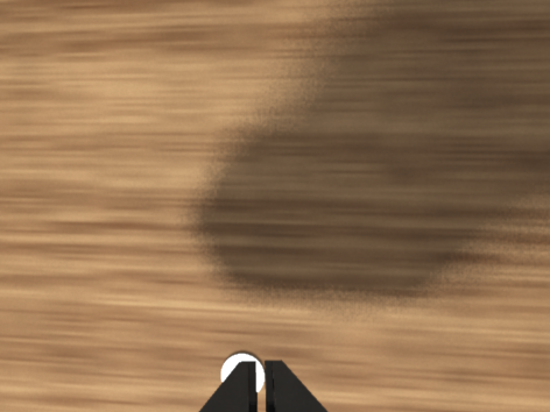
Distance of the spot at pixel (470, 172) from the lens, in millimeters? 178 millimeters
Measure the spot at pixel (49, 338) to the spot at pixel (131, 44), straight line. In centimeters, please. 14.4 centimeters
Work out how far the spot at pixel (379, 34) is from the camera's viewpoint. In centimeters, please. 18.0 centimeters
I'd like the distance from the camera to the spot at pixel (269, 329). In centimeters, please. 18.3 centimeters
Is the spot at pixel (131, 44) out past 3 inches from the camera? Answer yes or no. yes
